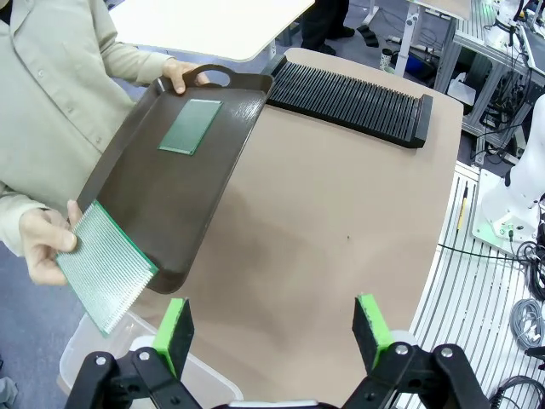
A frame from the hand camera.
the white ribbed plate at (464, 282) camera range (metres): 0.673
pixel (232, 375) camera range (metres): 0.503
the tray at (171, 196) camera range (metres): 0.449
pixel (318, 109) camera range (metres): 0.762
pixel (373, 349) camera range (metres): 0.105
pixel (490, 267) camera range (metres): 0.681
